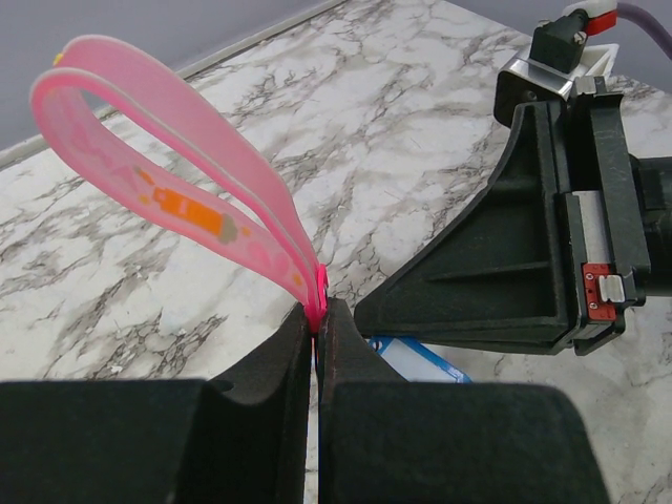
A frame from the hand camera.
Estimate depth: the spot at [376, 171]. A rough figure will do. 430 mm
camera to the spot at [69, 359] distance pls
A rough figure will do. 326 mm
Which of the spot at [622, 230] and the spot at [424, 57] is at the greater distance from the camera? the spot at [424, 57]
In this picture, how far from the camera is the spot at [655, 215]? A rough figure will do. 144 mm
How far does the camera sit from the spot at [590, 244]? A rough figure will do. 140 mm
